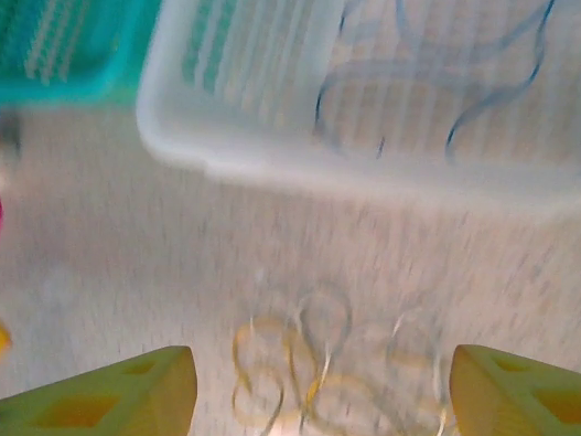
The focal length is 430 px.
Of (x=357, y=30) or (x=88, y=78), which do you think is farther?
(x=357, y=30)

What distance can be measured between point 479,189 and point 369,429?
0.537 feet

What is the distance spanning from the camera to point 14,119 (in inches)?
20.47

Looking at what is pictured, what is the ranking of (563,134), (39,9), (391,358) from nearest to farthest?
(563,134), (391,358), (39,9)

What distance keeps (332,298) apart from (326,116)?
118 mm

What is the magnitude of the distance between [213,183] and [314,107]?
0.100 m

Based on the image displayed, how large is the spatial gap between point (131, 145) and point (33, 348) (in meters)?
0.206

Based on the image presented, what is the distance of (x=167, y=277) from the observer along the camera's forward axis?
1.110 feet

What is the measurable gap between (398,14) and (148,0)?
0.502 ft

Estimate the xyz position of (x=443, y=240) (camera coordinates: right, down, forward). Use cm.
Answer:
(8.5, 1.2, 23.5)

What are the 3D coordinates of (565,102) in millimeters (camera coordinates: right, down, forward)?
(141, -59, 210)

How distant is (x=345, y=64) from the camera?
0.933ft

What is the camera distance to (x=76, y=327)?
0.381 meters

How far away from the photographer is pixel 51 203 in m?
0.443

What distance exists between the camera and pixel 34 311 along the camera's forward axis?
0.418m

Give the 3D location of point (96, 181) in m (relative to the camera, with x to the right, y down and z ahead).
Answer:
(-0.180, -0.034, 0.411)

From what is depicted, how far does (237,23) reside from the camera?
0.256 meters

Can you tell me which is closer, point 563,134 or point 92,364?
point 563,134

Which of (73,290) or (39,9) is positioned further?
(39,9)

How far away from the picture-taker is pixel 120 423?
0.214 feet

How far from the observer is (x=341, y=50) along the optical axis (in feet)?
0.948

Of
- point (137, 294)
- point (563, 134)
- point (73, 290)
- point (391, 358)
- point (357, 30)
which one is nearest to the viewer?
point (563, 134)

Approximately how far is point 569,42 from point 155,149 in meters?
0.220
